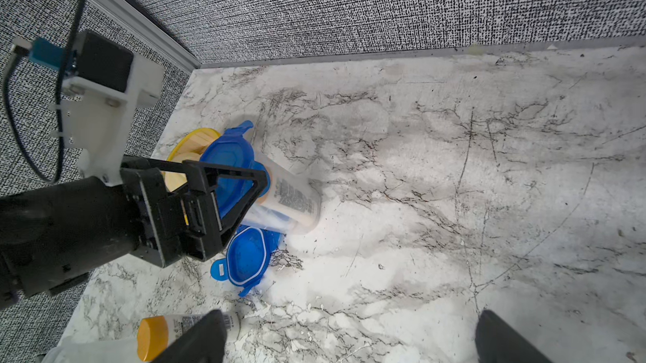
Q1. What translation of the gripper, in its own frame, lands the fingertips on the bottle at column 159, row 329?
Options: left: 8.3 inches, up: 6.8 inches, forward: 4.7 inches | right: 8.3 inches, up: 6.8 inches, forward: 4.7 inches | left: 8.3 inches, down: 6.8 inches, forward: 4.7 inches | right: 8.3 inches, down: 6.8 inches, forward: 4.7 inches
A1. left: 8.3 inches, down: 6.8 inches, forward: 4.7 inches

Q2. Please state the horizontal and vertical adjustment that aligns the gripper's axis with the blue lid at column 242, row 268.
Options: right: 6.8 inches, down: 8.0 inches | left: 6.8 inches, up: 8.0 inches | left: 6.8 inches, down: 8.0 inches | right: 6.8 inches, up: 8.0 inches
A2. left: 6.8 inches, down: 8.0 inches

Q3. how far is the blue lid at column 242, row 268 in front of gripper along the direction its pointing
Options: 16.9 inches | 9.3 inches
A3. 9.3 inches

